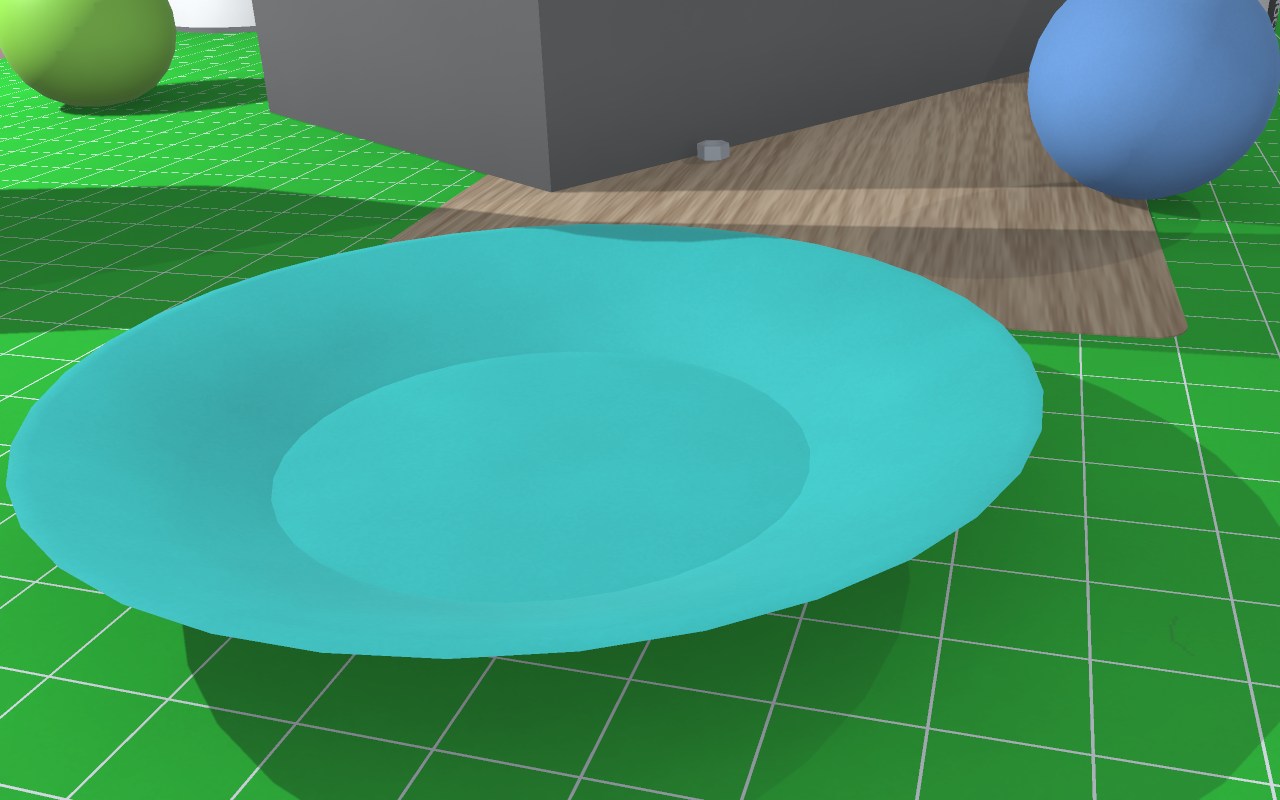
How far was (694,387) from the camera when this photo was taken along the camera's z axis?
0.24 metres

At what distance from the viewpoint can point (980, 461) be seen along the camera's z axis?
0.18 meters

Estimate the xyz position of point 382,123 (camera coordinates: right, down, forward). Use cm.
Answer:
(-9.7, -10.4, 46.3)

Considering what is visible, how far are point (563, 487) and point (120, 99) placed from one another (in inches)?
17.14

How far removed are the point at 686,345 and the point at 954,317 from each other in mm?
57

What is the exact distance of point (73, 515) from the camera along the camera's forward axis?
6.85 inches

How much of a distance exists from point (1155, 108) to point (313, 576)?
0.26m

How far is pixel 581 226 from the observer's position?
287 mm

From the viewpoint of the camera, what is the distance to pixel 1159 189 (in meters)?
0.34

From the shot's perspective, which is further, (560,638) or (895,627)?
(895,627)

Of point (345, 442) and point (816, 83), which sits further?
point (816, 83)

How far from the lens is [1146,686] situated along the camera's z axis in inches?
6.33

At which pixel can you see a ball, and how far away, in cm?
[1153,91], 32.4 cm

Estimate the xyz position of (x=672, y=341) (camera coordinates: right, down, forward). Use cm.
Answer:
(0.7, -1.2, 26.0)

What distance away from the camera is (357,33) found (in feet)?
1.50

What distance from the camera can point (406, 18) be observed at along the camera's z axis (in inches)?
16.87

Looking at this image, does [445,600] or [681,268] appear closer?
[445,600]

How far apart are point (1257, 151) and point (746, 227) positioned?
0.616 ft
